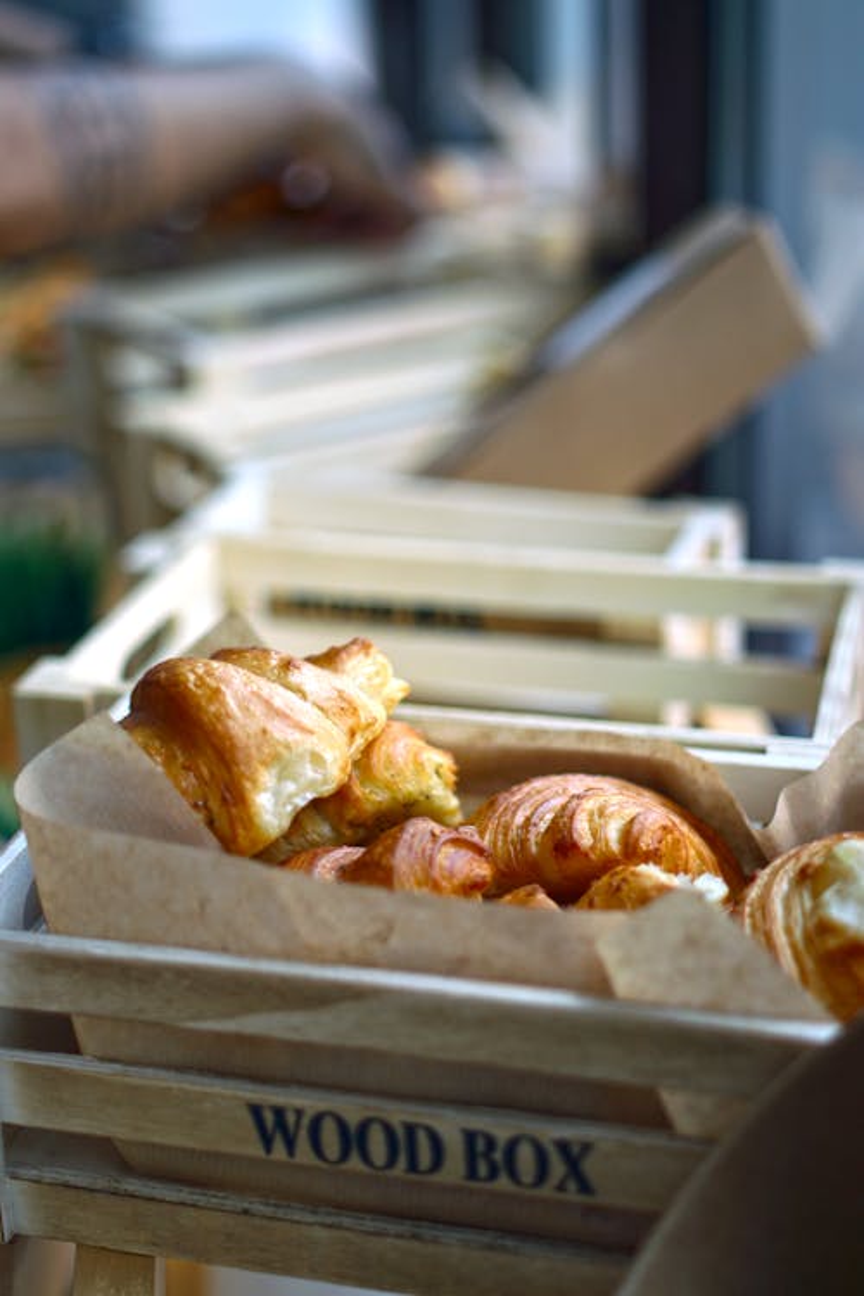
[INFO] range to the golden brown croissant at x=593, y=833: 0.923 m
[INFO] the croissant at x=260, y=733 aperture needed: 0.069 m
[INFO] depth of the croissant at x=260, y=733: 0.899 m
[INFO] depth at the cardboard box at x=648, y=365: 1.730 m
